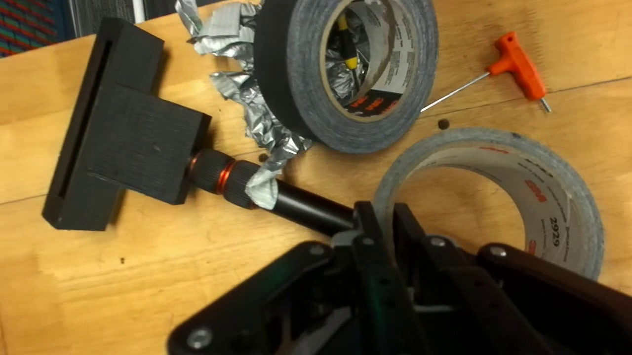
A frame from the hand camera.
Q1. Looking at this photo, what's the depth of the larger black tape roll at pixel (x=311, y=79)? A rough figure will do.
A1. 215 mm

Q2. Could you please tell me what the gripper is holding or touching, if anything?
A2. It is gripping the rim of a silver-grey roll of tape.

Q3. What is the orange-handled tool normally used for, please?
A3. Turning hex screws or bolts

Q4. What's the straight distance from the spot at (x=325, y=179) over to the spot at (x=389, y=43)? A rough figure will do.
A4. 124 mm

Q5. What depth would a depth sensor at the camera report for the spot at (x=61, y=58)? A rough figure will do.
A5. 356 mm

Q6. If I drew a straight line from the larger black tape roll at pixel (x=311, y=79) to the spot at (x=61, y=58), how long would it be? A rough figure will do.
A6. 292 mm

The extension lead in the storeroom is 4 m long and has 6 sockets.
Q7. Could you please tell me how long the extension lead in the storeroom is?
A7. 4 m

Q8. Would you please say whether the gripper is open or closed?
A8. Closed, or nearly closed

